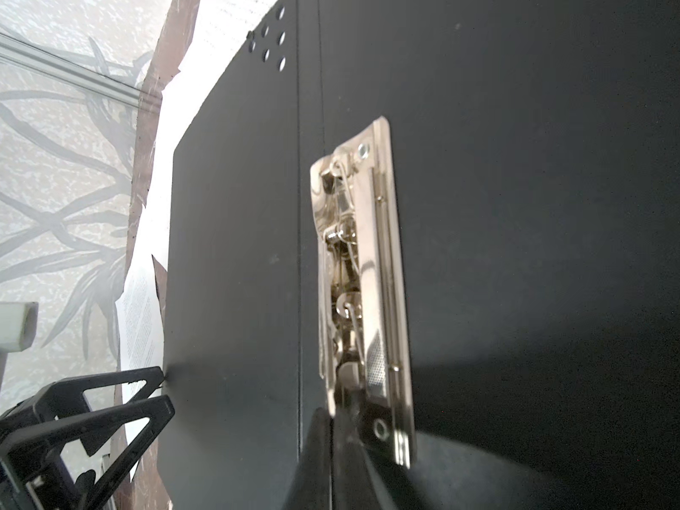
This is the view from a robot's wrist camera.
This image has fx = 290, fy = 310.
Input: Give the depth of the spot at (332, 477) relative to the camera.
a) 38 mm b) 66 mm
Output: b
Input: Using depth, how far is the spot at (247, 257) from the spot at (441, 220)?
a) 34 mm b) 18 mm c) 116 mm d) 63 mm
Output: c
Input: Which of these two is further from the camera: the spot at (441, 220), the spot at (247, 257)?
a) the spot at (441, 220) b) the spot at (247, 257)
Output: b
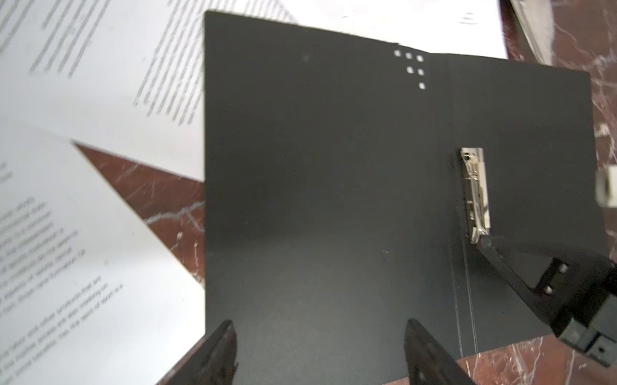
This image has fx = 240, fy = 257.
Input: Give the depth of the spot at (202, 71) relative to the camera.
a) 104 mm b) 406 mm c) 206 mm
Output: c
Input: Using depth, how far is the spot at (408, 54) from the spot at (50, 120)?
a) 34 mm b) 72 mm c) 150 mm d) 313 mm
Output: d
Input: Which of these two is further from the camera: the spot at (489, 284), the spot at (50, 120)?
a) the spot at (489, 284) b) the spot at (50, 120)
Output: a
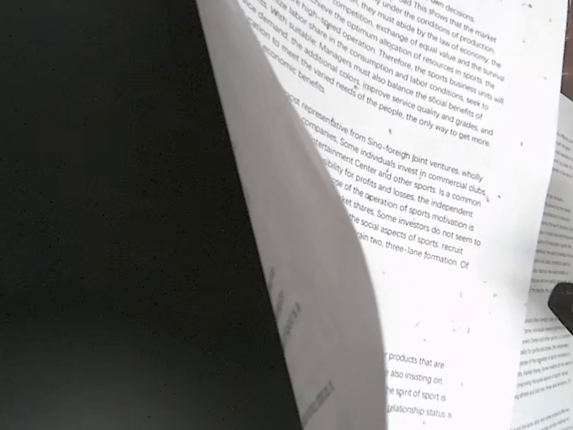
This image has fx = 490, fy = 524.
Input: Give the depth of the spot at (497, 42) relative to the camera.
a) 683 mm b) 437 mm c) 280 mm d) 1067 mm
Output: c
Input: Using depth, how far is the spot at (561, 113) from the spot at (118, 69)?
a) 302 mm b) 184 mm
Output: a
Input: Which of these two is further from the camera: the spot at (118, 69), the spot at (399, 359)?
a) the spot at (118, 69) b) the spot at (399, 359)
Output: b
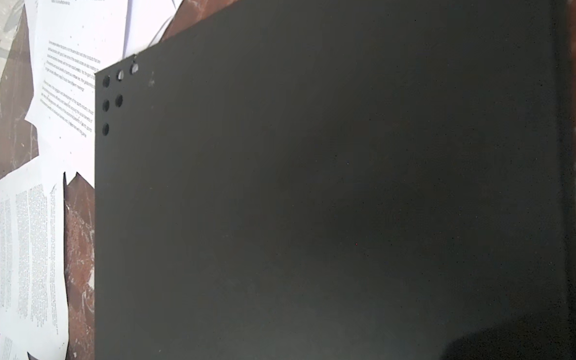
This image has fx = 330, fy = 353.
Input: Give the depth of the spot at (93, 340) relative to the camera.
a) 55 mm b) 524 mm c) 117 mm d) 248 mm
Output: d
Input: Using depth, how far is the spot at (16, 203) from the spot at (307, 321)?
a) 454 mm b) 1047 mm c) 690 mm
Output: a
Input: Which of these two is further from the camera: the spot at (47, 44), the spot at (307, 321)?
a) the spot at (47, 44) b) the spot at (307, 321)
Output: a
